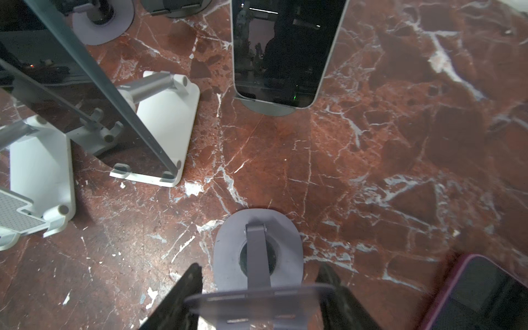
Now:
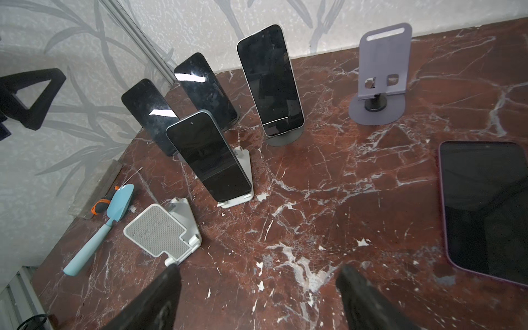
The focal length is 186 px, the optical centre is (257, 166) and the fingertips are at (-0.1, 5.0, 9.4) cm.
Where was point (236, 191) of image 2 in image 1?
[148, 165]
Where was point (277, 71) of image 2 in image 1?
out of view
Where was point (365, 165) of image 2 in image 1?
[359, 222]
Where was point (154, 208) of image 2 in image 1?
out of view
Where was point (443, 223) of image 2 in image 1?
out of view
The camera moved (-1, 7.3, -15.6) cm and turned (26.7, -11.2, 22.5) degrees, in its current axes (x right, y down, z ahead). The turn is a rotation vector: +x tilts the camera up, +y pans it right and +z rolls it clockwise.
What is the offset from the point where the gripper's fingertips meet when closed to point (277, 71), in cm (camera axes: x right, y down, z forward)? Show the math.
In image 1: out of view, so can't triangulate
Estimated depth: about 28.5 cm
Right of the camera: about 3.1 cm
Down from the camera: about -13.6 cm
From the fingertips = (right, down, depth) - fingertips = (3.1, -13.6, 28.5) - (-0.1, 5.0, 9.4) = (3.2, -18.6, 19.1) cm
Would the fingertips close on that exact spot? no
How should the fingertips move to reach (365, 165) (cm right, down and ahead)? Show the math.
In image 1: (359, 222)
Lens distortion: small
With the camera's turn undone = (359, 222) rotated by (-26.7, 11.2, -22.5) degrees = (493, 280)
Disparity in x = 493 - 365 = 128 px
Pixels from centre = 493 - 257 = 236 px
Depth = (focal length * move right - pixels from centre * move ahead) / disparity = (186 * (-1) - 236 * (-15.6)) / 128 = (-186 - (-3681.6)) / 128 = 3495.6 / 128 = 27.3 cm
Right of the camera = (x - centre x) * depth / focal length = (365 - 257) * 27.3 / 186 = 15.9 cm
Down from the camera = (y - centre y) * depth / focal length = (165 - 166) * 27.3 / 186 = -0.1 cm
From the fingertips = (right, down, depth) - fingertips = (15.9, -0.1, 27.3) - (-0.1, 5.0, 9.4) = (16.0, -5.1, 17.9) cm
Would the fingertips close on that exact spot? no
